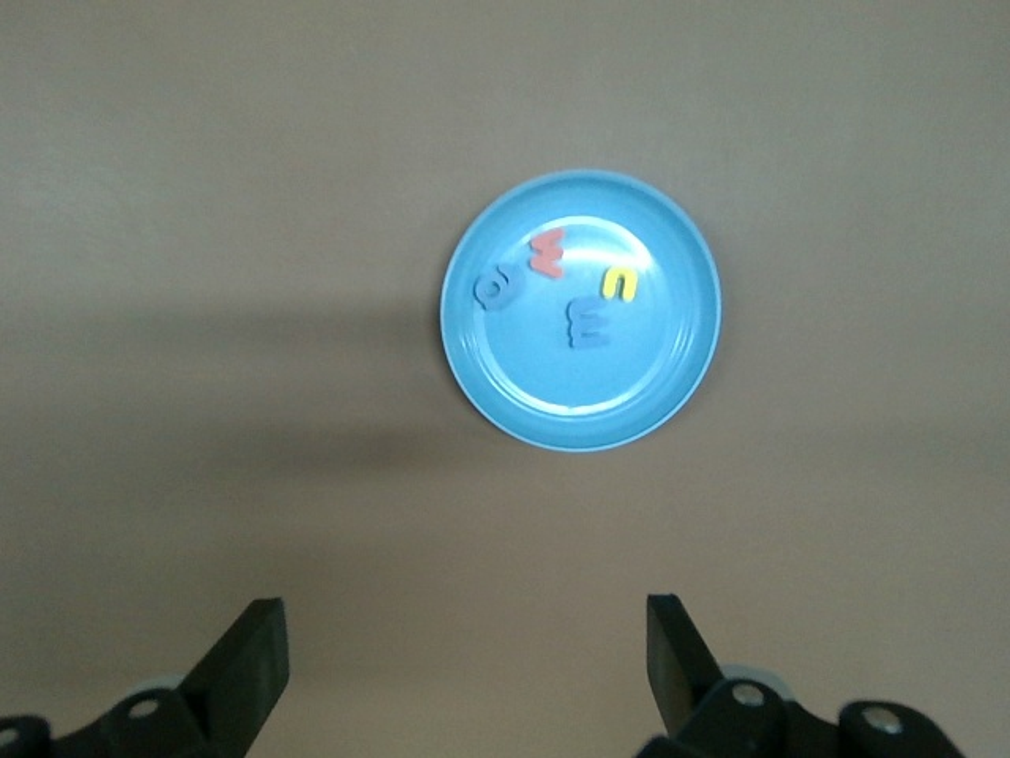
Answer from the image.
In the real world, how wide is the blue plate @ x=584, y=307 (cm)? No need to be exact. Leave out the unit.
20
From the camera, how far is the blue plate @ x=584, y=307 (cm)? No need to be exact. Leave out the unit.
44
